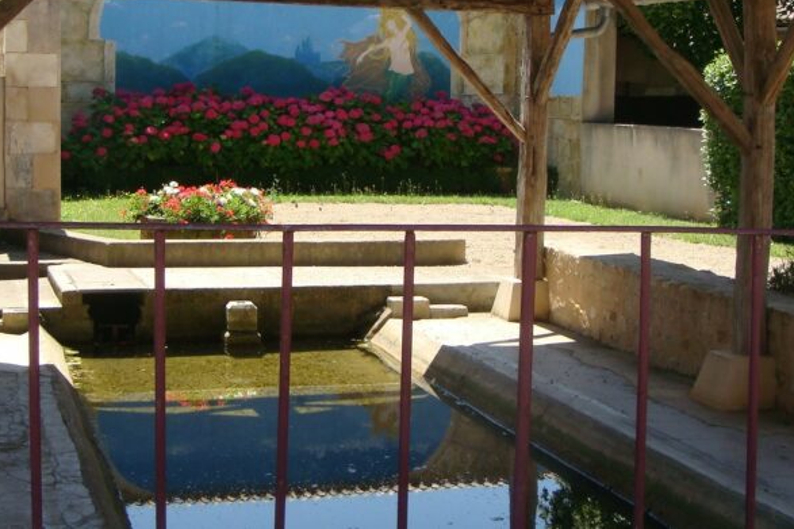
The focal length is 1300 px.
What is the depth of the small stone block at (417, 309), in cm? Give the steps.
Edges: (386, 306), (430, 306)
Real size ≈ 35.4 cm
Size in pixels = 430 - 386 = 44 px
Distance from the camera = focal length × real size / size in pixels = 1300 × 35.4 / 44 = 1045.9 cm
